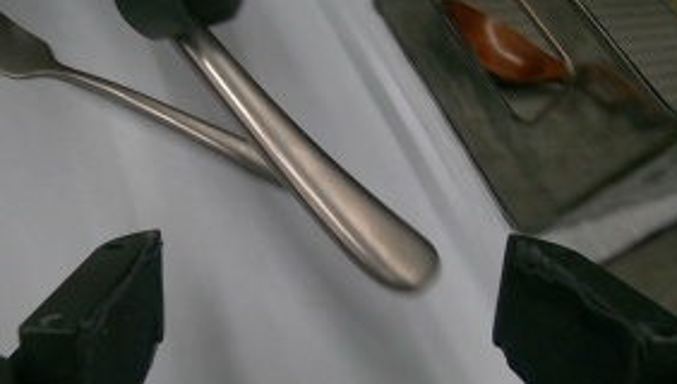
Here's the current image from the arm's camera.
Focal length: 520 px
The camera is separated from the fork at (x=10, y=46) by 182 mm.
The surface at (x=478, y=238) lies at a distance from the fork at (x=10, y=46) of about 195 mm.
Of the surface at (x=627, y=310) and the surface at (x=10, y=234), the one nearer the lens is the surface at (x=627, y=310).
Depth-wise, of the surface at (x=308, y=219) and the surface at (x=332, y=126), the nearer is the surface at (x=308, y=219).
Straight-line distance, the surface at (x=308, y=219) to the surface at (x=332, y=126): 49 mm.
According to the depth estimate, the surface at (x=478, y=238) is 220 mm from the camera.
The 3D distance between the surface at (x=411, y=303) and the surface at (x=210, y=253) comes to 75 mm.
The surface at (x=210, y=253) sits 172 mm from the camera.
